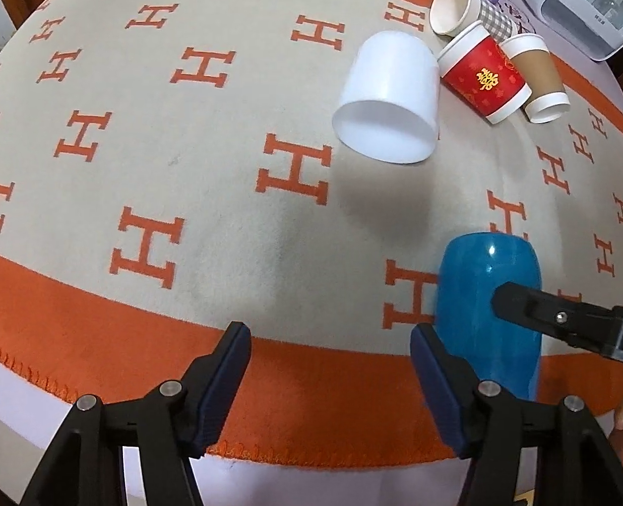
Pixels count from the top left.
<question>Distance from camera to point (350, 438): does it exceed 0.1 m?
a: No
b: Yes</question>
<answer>b</answer>
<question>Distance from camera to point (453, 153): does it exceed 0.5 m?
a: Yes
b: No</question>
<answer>b</answer>
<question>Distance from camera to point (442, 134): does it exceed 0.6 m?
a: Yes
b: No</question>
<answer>b</answer>
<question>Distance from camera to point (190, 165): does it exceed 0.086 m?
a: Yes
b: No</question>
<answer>a</answer>
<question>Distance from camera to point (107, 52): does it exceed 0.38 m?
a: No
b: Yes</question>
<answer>a</answer>
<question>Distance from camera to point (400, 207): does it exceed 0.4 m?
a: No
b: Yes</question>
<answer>a</answer>
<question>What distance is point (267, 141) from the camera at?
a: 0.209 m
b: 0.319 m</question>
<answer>a</answer>
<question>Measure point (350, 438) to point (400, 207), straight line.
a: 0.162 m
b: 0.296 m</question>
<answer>a</answer>
